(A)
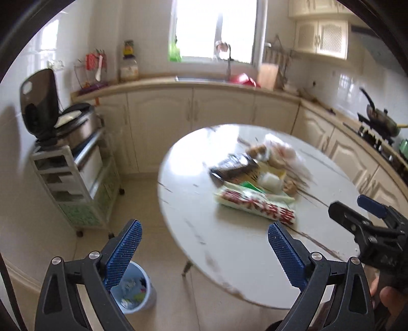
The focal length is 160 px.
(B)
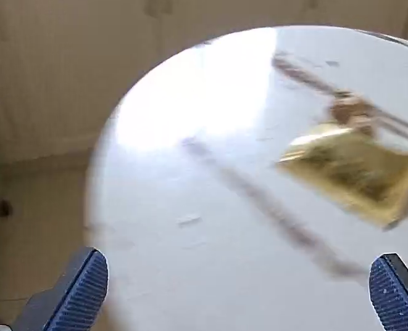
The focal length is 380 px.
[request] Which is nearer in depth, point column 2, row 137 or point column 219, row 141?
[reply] Point column 219, row 141.
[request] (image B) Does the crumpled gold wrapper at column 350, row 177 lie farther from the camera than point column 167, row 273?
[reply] Yes.
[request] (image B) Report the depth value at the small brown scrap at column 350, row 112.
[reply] Around 0.320 meters.
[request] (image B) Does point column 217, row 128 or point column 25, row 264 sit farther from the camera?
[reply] Point column 25, row 264.
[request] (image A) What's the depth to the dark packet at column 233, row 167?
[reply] Around 0.334 meters.
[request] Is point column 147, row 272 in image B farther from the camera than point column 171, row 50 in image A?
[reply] No.
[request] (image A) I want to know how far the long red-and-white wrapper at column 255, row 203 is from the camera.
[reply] Around 0.276 meters.
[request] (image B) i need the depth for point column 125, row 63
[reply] Around 1.042 meters.
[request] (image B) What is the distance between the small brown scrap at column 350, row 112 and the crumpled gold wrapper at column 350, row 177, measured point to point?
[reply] Around 0.061 meters.
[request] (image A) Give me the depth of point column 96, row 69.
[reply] Around 0.759 meters.
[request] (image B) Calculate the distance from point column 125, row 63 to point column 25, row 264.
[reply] Around 0.639 meters.
